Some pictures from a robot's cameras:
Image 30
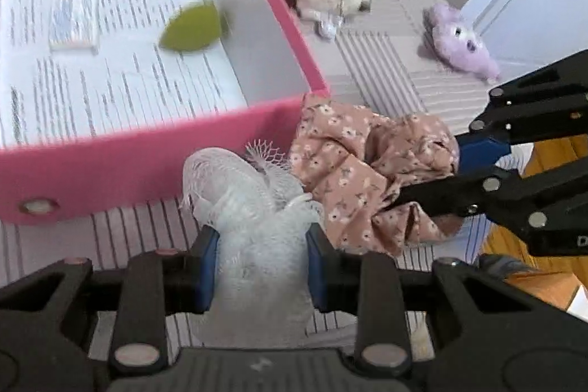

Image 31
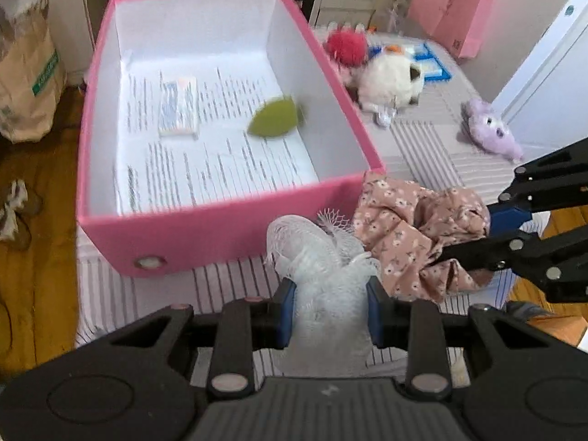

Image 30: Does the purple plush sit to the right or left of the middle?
Right
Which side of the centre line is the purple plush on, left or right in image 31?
Right
